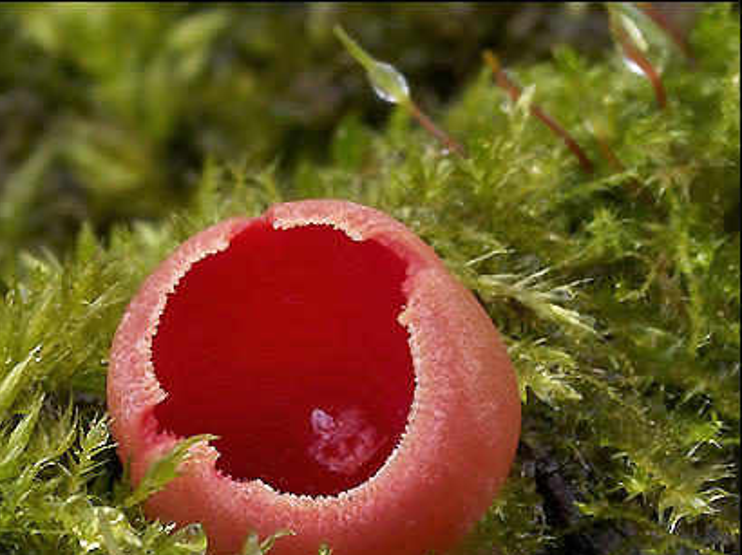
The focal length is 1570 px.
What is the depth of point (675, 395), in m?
0.093
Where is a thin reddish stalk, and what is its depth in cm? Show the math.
Location: (536, 111)
Edges: (484, 53), (590, 170)
Size in pixels = sqrt((590 - 484)**2 + (170 - 53)**2) = 158 px
Physical size ~ 1.1 cm
Distance = focal length * physical size / size in pixels = 1570 * 1.1 / 158 = 10.9 cm
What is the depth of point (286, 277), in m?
0.091
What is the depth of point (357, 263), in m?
0.088
